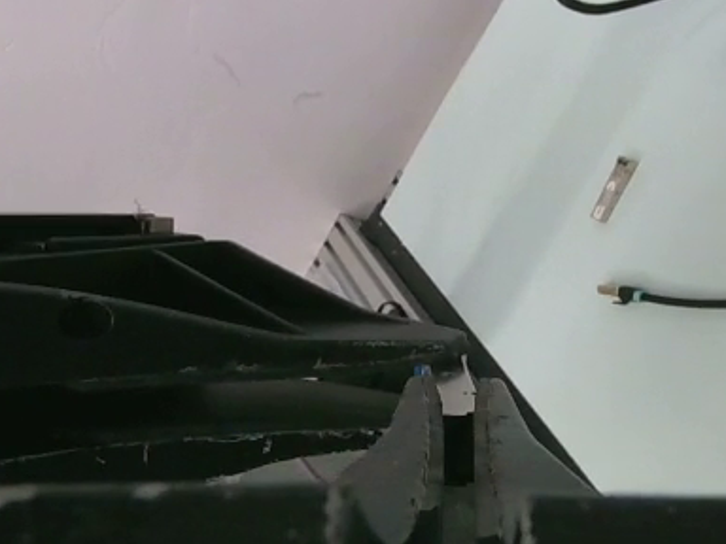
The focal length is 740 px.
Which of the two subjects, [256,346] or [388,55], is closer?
[256,346]

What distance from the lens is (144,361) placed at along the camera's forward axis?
16.2cm

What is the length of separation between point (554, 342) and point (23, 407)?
0.52 m

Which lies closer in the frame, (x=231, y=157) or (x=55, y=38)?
(x=55, y=38)

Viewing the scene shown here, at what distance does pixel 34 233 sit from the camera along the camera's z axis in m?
0.19

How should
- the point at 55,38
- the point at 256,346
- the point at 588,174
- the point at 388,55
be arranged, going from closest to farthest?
the point at 256,346 → the point at 588,174 → the point at 55,38 → the point at 388,55

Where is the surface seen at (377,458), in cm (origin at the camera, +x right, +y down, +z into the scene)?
(0.2, 2.5, 10.1)

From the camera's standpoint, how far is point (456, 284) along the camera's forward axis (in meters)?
0.77

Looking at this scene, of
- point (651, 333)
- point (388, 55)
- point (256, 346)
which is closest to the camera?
point (256, 346)

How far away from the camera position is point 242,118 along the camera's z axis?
2.818 feet

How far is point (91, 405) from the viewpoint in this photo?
16.5 cm

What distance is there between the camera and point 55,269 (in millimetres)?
172

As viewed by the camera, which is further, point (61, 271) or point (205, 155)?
point (205, 155)

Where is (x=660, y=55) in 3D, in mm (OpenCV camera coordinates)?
(253, -185, 599)

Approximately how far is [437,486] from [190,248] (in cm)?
13.2

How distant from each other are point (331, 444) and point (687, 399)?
40.4 cm

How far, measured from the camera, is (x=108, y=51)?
2.573ft

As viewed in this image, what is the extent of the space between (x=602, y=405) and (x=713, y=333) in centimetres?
10.9

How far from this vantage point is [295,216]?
94.7 centimetres

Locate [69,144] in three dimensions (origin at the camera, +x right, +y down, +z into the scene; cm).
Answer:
(-30.6, -13.5, 82.5)

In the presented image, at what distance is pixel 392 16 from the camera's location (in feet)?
2.75

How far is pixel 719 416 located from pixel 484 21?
57.0cm

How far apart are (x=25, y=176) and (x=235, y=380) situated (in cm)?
75.0
